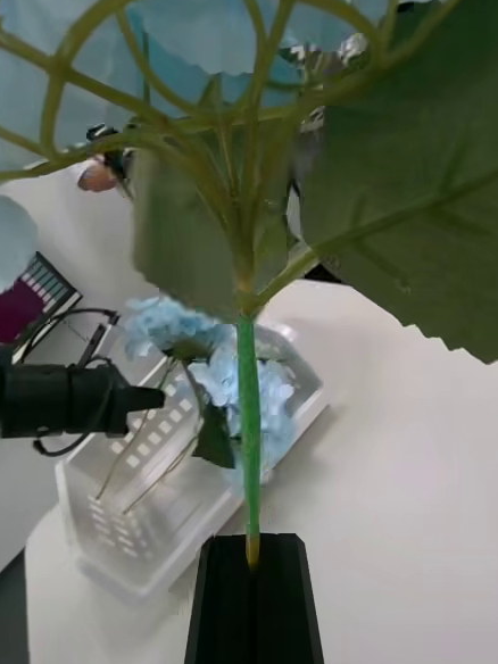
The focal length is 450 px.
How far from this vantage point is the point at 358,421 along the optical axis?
54.4 cm

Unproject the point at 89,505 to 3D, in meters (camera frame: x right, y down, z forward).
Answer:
(-0.241, 0.262, 0.673)

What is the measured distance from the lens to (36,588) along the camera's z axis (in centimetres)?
69.4

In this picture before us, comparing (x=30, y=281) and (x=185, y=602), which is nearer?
(x=185, y=602)

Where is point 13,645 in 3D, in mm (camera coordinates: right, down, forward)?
(-949, 1261, 1787)

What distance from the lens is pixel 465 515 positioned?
1.286 feet

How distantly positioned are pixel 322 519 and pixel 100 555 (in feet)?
0.960

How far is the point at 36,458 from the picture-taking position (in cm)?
209.8

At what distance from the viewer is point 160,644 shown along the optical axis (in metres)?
0.485

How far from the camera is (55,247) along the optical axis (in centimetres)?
188.6

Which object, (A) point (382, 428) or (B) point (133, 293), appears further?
(B) point (133, 293)

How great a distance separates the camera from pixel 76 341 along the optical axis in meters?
2.041

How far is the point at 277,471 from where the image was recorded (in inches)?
22.26

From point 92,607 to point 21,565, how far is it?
1.970m

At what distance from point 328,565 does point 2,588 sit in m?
2.315

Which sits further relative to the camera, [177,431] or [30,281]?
[30,281]

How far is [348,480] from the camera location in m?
0.492

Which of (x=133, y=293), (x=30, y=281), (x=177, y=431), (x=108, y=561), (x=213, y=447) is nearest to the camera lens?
(x=213, y=447)

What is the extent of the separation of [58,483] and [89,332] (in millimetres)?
1469

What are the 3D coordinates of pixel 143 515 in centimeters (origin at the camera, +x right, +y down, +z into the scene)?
(-15.3, 26.7, 65.0)

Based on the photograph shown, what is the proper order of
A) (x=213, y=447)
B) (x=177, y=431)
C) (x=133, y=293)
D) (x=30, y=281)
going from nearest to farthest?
(x=213, y=447) → (x=177, y=431) → (x=30, y=281) → (x=133, y=293)

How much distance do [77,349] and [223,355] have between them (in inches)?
67.41

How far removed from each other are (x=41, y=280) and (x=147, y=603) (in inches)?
63.42
